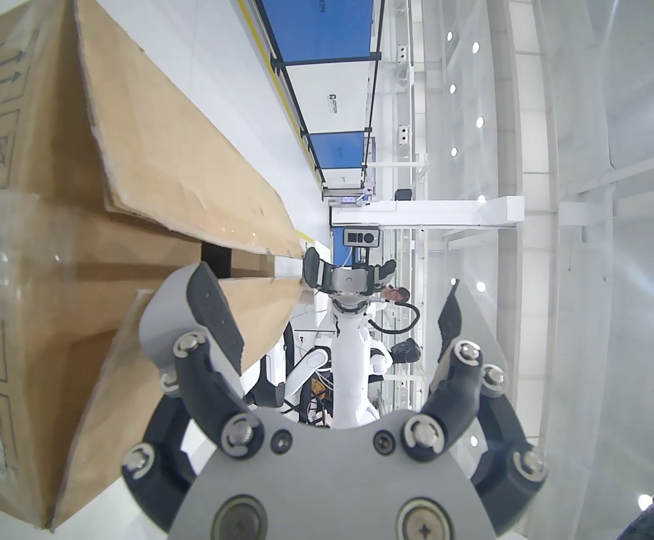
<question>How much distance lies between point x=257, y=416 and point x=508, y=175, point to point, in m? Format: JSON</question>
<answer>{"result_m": 6.79}</answer>
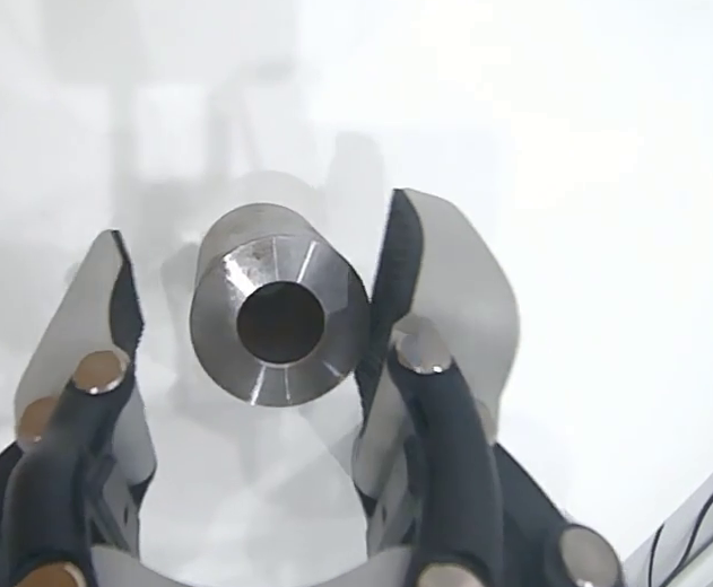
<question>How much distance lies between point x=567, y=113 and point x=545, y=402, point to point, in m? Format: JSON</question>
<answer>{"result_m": 0.10}</answer>
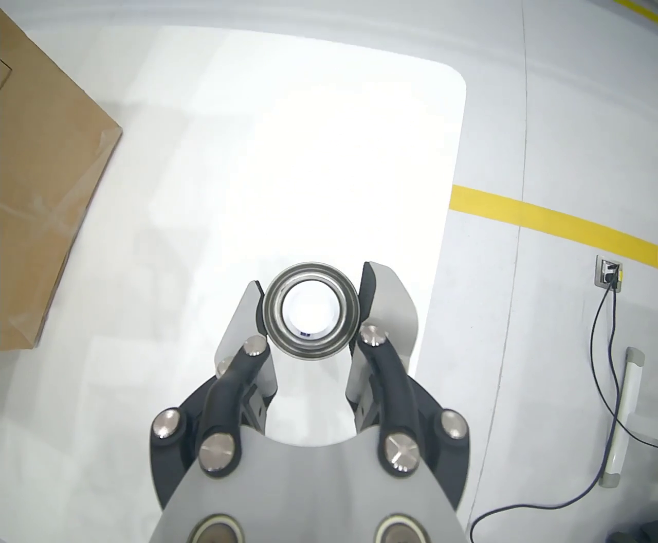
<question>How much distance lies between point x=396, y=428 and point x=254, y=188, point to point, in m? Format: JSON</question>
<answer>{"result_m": 0.22}</answer>
